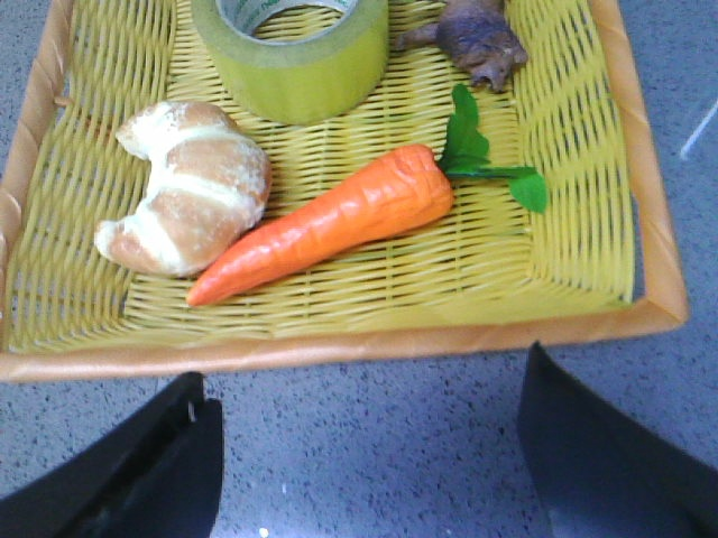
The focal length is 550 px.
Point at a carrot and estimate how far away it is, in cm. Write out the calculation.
Pixel: (399, 193)
Edge pixels: (186, 298), (441, 171)
Apparent size = sqrt((441 - 186)^2 + (298 - 171)^2) = 285 px
Physical size: about 13.8 cm
Depth = focal length * physical size / apparent size = 550 * 13.8 / 285 = 26.6 cm
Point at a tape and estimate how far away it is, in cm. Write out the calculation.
Pixel: (305, 81)
Edge pixels: (214, 62), (386, 62)
Apparent size = 386 - 214 = 172 px
Physical size: about 9.8 cm
Depth = focal length * physical size / apparent size = 550 * 9.8 / 172 = 31.3 cm
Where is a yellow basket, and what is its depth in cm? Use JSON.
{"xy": [499, 277], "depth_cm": 28.1}
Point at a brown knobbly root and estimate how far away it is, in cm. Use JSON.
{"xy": [472, 30], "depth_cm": 31.3}
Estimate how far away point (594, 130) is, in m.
0.26
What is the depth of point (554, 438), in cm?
9.7
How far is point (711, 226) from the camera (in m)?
0.30
